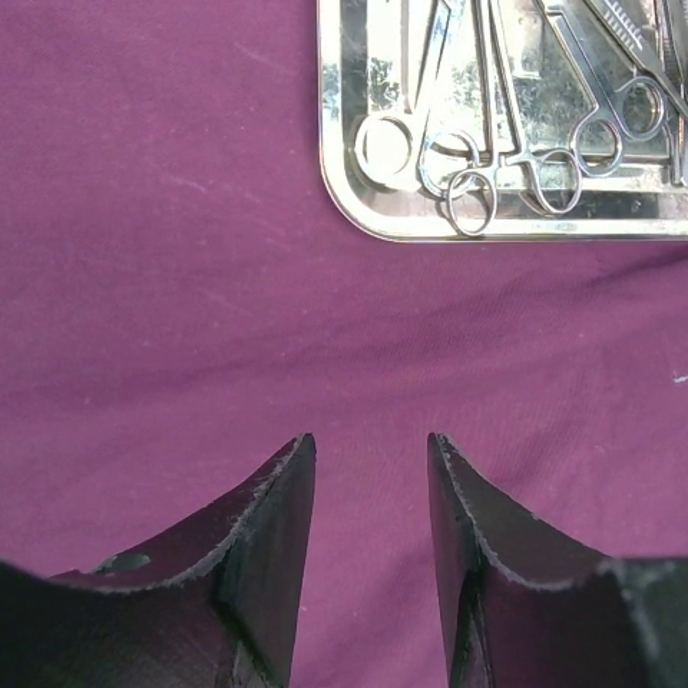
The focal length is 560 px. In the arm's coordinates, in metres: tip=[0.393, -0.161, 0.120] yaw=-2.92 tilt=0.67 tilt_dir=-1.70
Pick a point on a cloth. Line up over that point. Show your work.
Cloth: at (162, 307)
Spot straight below the gripper: (321, 355)
Error right in the picture ~ -0.062 m
Error up in the picture ~ 0.023 m
Picture right, in the arm's axes = (cos(yaw), sin(yaw)) = (cos(-2.92), sin(-2.92)) = (-0.976, -0.220)
Picture up, in the arm's axes = (-sin(yaw), cos(yaw)) = (0.220, -0.976)
Move = error right * picture right + error up * picture up = -0.062 * (-0.976, -0.220) + 0.023 * (0.220, -0.976) = (0.066, -0.009) m
New position = tip + move = (0.393, -0.161) + (0.066, -0.009) = (0.459, -0.170) m
Length of the move = sqrt(0.066**2 + (-0.009)**2) = 0.067 m
Already lined up (within 0.02 m)? 0.067 >= 0.02, so no
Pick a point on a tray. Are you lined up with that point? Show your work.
Tray: at (373, 42)
Spot straight below the gripper: (321, 355)
Error right in the picture ~ 0.023 m
Error up in the picture ~ 0.127 m
Picture right, in the arm's axes = (cos(yaw), sin(yaw)) = (cos(-2.92), sin(-2.92)) = (-0.976, -0.220)
Picture up, in the arm's axes = (-sin(yaw), cos(yaw)) = (0.220, -0.976)
Move = error right * picture right + error up * picture up = 0.023 * (-0.976, -0.220) + 0.127 * (0.220, -0.976) = (0.005, -0.129) m
New position = tip + move = (0.393, -0.161) + (0.005, -0.129) = (0.398, -0.290) m
Length of the move = sqrt(0.005**2 + (-0.129)**2) = 0.129 m
Lined up (within 0.02 m)? 0.129 >= 0.02, so no
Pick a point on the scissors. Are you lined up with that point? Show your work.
Scissors: at (523, 151)
Spot straight below the gripper: (321, 355)
Error right in the picture ~ 0.091 m
Error up in the picture ~ 0.088 m
Picture right, in the arm's axes = (cos(yaw), sin(yaw)) = (cos(-2.92), sin(-2.92)) = (-0.976, -0.220)
Picture up, in the arm's axes = (-sin(yaw), cos(yaw)) = (0.220, -0.976)
Move = error right * picture right + error up * picture up = 0.091 * (-0.976, -0.220) + 0.088 * (0.220, -0.976) = (-0.069, -0.106) m
New position = tip + move = (0.393, -0.161) + (-0.069, -0.106) = (0.324, -0.267) m
Length of the move = sqrt((-0.069)**2 + (-0.106)**2) = 0.126 m
Lined up (within 0.02 m)? 0.126 >= 0.02, so no
